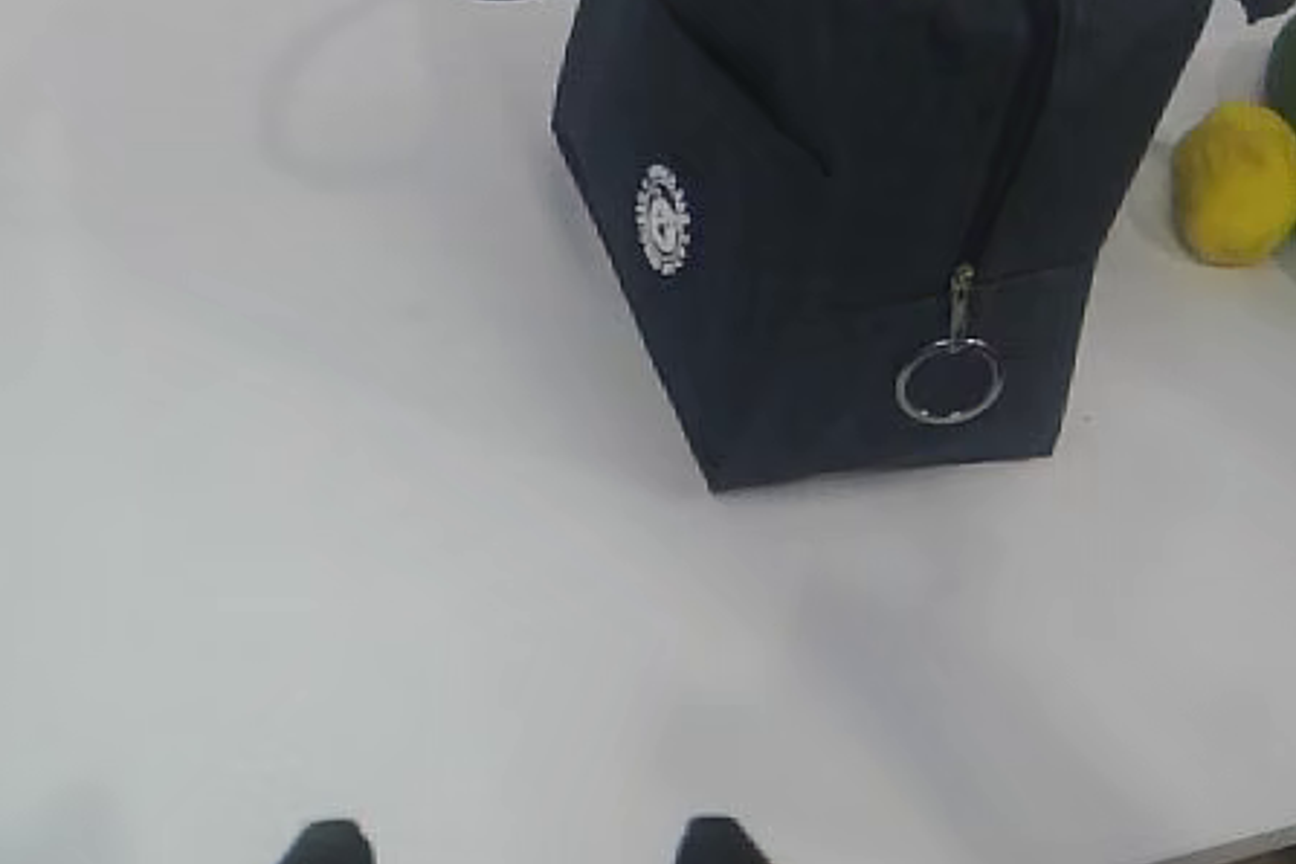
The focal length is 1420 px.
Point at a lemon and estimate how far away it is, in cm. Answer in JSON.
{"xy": [1245, 181], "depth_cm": 46.8}
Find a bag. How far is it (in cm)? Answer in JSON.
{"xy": [845, 160], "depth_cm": 34.5}
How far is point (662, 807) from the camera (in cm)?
36.1
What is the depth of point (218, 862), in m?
0.348
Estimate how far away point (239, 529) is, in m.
0.407
